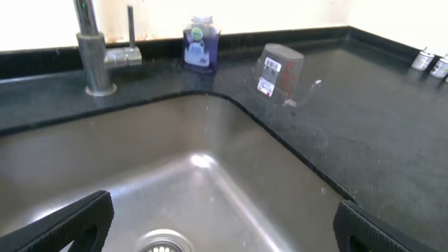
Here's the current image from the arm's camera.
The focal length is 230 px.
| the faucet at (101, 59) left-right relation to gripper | Left. |
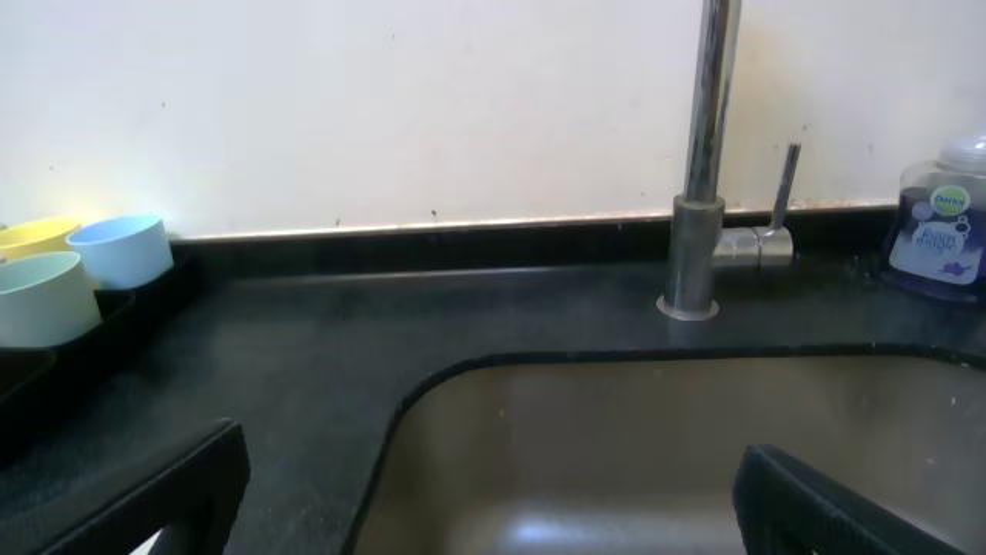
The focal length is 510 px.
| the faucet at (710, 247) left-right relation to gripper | Right. |
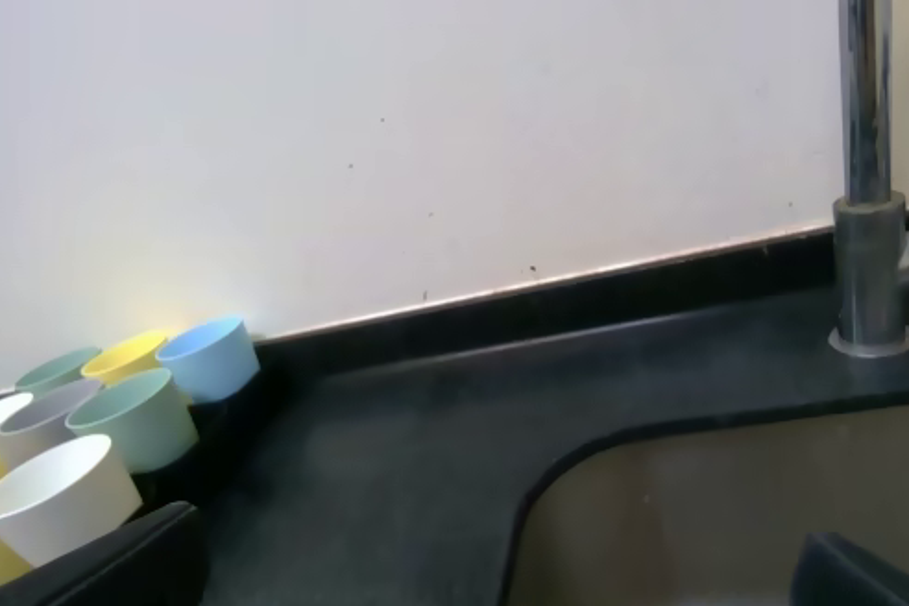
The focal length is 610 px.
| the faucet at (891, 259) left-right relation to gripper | Right. |
